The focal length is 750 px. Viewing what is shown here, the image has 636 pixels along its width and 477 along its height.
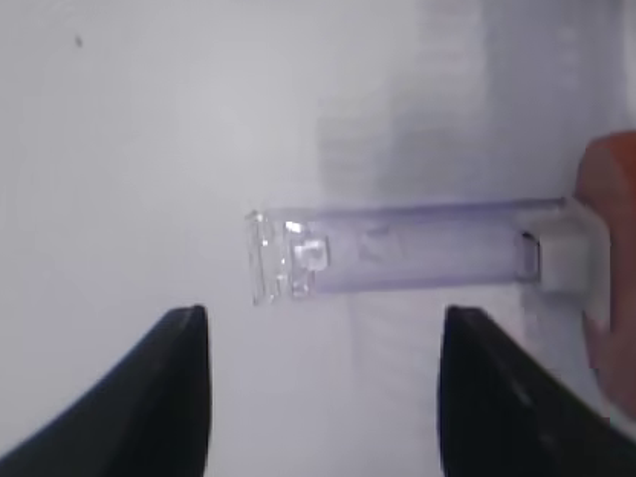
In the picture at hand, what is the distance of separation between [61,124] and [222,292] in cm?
9.6

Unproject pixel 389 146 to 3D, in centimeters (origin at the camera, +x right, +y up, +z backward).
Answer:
(2.8, 3.7, -29.6)

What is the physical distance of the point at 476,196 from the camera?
0.298 m

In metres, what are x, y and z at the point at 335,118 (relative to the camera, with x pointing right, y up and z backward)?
(0.007, 0.048, -0.295)

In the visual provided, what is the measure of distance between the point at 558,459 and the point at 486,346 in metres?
0.026

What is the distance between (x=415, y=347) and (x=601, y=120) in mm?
117

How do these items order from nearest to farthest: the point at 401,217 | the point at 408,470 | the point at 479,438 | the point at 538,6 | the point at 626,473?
1. the point at 626,473
2. the point at 479,438
3. the point at 538,6
4. the point at 401,217
5. the point at 408,470

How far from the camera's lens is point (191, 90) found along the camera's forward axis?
0.975ft

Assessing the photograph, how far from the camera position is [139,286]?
1.048ft

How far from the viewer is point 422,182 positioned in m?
0.299

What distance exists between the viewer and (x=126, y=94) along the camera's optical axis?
300mm

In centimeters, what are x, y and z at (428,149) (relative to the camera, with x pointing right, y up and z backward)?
(4.4, 3.5, -29.5)

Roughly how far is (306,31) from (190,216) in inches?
3.52

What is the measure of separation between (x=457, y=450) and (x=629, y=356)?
143 millimetres

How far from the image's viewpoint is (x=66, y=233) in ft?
1.039

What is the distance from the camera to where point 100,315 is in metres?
0.324

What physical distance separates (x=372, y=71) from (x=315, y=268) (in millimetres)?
84

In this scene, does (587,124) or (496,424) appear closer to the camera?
(496,424)

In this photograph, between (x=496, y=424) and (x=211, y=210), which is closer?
(x=496, y=424)

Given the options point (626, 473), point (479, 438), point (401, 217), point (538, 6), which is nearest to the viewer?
point (626, 473)

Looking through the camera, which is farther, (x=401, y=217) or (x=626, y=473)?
(x=401, y=217)

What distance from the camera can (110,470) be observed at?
0.075 metres

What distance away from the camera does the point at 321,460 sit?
332 millimetres
